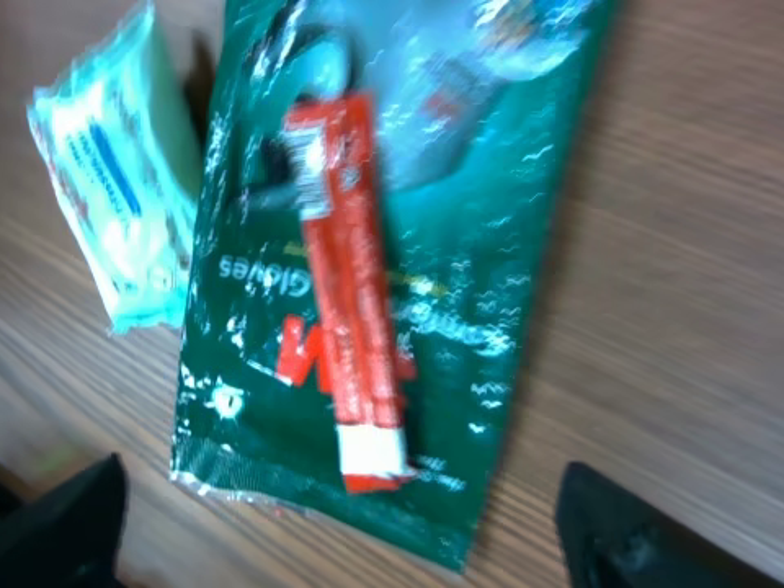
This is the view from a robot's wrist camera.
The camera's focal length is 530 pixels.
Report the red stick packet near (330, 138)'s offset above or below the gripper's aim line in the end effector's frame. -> Up 43 mm
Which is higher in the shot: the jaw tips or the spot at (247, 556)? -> The jaw tips
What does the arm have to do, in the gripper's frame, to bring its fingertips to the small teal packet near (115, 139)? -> Left 93 mm, up 39 mm, forward 148 mm
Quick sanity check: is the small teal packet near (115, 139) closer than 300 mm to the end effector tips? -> Yes
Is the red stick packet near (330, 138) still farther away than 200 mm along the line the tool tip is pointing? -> No
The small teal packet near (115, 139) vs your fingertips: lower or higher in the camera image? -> Higher
